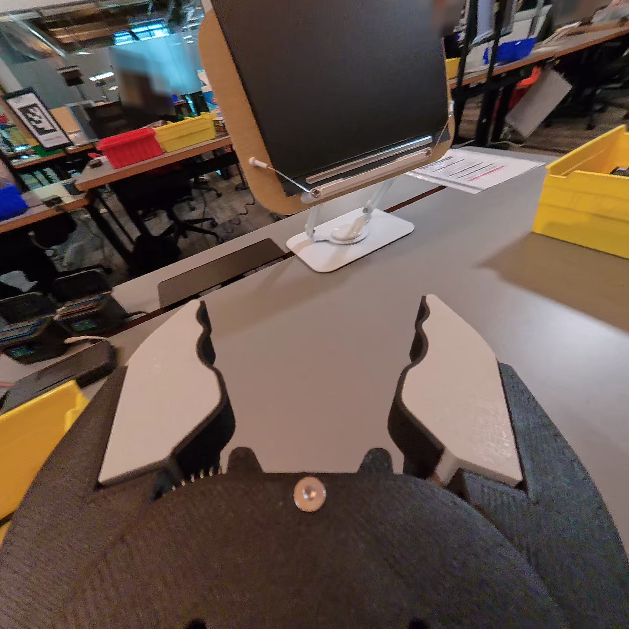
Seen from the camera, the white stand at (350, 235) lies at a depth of 0.52 m.
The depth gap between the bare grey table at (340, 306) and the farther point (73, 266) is 2.06 m.
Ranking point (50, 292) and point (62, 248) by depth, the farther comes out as point (62, 248).
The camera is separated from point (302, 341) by 0.36 m.
